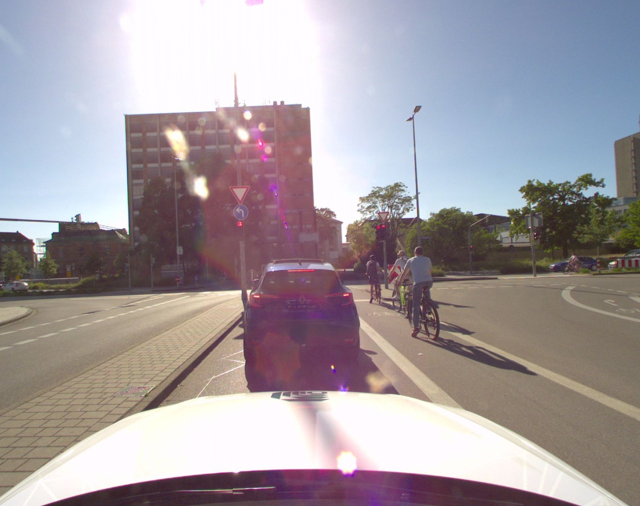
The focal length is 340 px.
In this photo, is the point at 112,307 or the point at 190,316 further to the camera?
the point at 112,307

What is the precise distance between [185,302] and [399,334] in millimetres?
10710

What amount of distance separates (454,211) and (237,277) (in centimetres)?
3130

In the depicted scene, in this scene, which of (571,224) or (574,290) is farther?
(571,224)

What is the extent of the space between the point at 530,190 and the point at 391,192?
74.2ft

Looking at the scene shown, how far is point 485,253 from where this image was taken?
46.2 m

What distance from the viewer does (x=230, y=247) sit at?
50698 millimetres

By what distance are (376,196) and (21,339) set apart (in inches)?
2579

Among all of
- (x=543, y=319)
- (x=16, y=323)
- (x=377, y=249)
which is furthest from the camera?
(x=377, y=249)

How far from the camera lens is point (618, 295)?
42.8ft

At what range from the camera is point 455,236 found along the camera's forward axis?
138 ft

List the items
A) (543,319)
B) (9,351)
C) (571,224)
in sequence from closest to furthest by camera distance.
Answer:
(9,351) → (543,319) → (571,224)

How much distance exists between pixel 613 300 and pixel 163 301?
1771cm

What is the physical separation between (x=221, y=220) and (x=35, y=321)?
39147 mm

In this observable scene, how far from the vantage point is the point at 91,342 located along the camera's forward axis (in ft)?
22.4

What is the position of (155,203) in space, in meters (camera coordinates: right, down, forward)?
(-24.39, -7.17, 49.06)

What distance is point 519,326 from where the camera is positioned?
26.5 feet

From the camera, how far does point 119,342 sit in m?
6.68

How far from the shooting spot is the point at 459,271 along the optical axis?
43.2 m

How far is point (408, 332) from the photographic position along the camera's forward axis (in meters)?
7.41

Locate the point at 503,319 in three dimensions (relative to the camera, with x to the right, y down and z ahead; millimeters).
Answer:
(4570, 1669, 9055)

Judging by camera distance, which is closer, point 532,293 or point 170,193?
point 532,293

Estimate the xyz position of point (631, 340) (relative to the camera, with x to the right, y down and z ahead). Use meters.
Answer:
(5.56, 1.56, 6.62)
